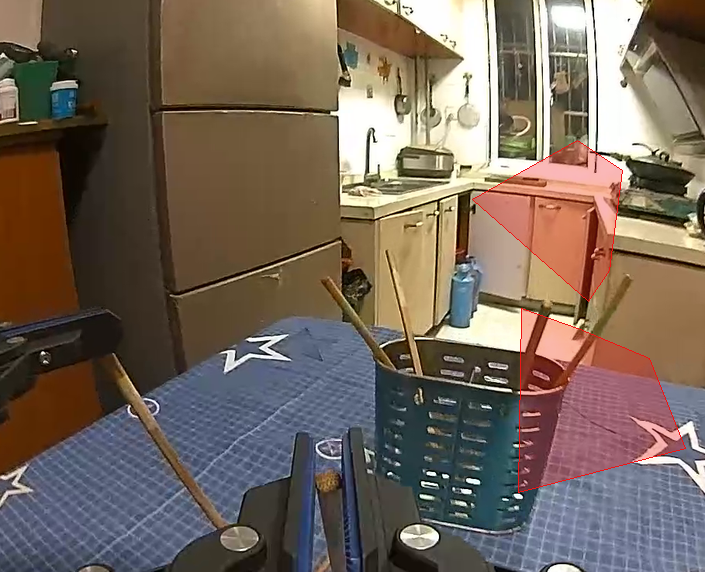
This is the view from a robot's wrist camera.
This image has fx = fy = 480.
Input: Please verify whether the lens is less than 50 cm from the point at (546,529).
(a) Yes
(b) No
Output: (a) Yes
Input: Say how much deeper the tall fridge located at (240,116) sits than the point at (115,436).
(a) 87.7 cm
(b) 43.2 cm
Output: (b) 43.2 cm
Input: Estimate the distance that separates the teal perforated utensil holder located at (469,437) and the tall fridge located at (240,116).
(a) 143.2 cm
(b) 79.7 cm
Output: (b) 79.7 cm
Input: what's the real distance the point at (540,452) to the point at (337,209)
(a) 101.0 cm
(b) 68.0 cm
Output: (a) 101.0 cm
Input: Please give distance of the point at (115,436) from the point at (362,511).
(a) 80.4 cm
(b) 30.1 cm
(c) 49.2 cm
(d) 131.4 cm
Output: (c) 49.2 cm
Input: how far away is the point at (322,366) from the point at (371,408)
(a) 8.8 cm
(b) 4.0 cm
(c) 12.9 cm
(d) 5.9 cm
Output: (c) 12.9 cm
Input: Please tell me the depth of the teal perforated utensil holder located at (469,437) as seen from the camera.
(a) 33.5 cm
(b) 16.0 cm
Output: (a) 33.5 cm
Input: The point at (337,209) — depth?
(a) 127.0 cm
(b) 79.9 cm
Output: (a) 127.0 cm
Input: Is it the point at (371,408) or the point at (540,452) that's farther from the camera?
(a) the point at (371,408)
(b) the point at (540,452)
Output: (a) the point at (371,408)
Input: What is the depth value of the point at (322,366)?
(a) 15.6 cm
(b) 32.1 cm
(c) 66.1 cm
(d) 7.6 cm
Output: (c) 66.1 cm
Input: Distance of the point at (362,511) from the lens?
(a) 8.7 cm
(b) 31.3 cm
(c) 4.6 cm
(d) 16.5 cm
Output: (a) 8.7 cm
